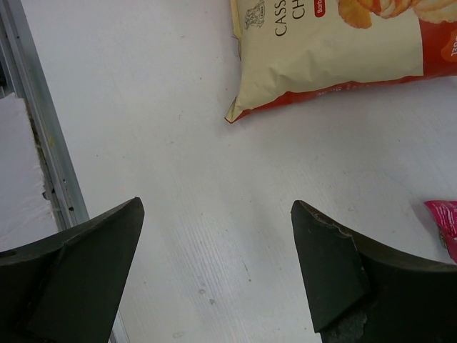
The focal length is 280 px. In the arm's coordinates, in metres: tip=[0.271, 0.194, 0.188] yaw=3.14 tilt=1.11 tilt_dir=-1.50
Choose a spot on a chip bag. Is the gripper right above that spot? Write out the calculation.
Chip bag: at (305, 49)
Spot straight below the gripper: (245, 223)
Offset right in the picture ~ 0.063 m
Offset up in the picture ~ 0.147 m
Picture right, in the arm's axes = (cos(yaw), sin(yaw)) = (cos(3.14), sin(3.14)) = (-1.000, 0.002)
Picture up, in the arm's axes = (-sin(yaw), cos(yaw)) = (-0.002, -1.000)
Move = offset right * picture right + offset up * picture up = 0.063 * (-1.000, 0.002) + 0.147 * (-0.002, -1.000) = (-0.063, -0.147) m
Goal = tip + move = (0.271, 0.194) + (-0.063, -0.147) = (0.208, 0.047) m
Distance to move = sqrt((-0.063)**2 + (-0.147)**2) = 0.160 m
Lined up (within 0.02 m)? 0.160 >= 0.02, so no
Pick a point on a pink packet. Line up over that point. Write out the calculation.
Pink packet: at (443, 210)
Spot straight below the gripper: (245, 223)
Offset right in the picture ~ 0.190 m
Offset up in the picture ~ 0.010 m
Picture right, in the arm's axes = (cos(yaw), sin(yaw)) = (cos(3.14), sin(3.14)) = (-1.000, 0.002)
Picture up, in the arm's axes = (-sin(yaw), cos(yaw)) = (-0.002, -1.000)
Move = offset right * picture right + offset up * picture up = 0.190 * (-1.000, 0.002) + 0.010 * (-0.002, -1.000) = (-0.190, -0.010) m
Goal = tip + move = (0.271, 0.194) + (-0.190, -0.010) = (0.081, 0.184) m
Distance to move = sqrt((-0.190)**2 + (-0.010)**2) = 0.190 m
Lined up to begin with (within 0.02 m)? 0.190 >= 0.02, so no
